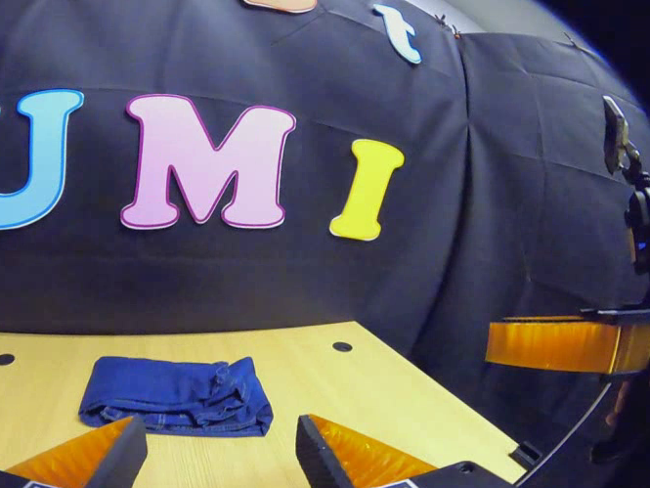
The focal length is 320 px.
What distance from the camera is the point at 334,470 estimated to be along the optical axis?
0.083m

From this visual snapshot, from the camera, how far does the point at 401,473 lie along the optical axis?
0.266ft

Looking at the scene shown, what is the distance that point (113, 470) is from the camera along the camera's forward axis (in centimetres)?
6.2

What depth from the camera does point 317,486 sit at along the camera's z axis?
0.089m

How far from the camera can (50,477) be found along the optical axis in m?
0.042

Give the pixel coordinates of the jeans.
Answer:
(177, 397)

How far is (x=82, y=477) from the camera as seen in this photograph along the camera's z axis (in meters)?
0.050
